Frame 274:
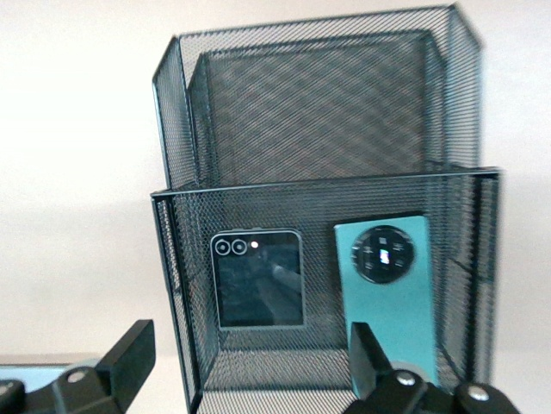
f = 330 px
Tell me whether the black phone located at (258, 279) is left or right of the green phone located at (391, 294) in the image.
left
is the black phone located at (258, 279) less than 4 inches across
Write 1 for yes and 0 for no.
1
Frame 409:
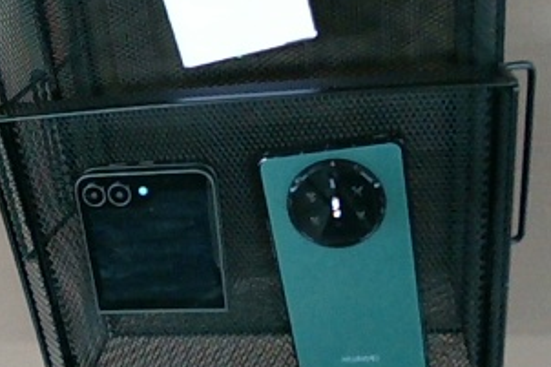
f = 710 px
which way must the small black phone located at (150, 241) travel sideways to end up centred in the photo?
right
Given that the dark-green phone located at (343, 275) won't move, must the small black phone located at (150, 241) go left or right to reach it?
right
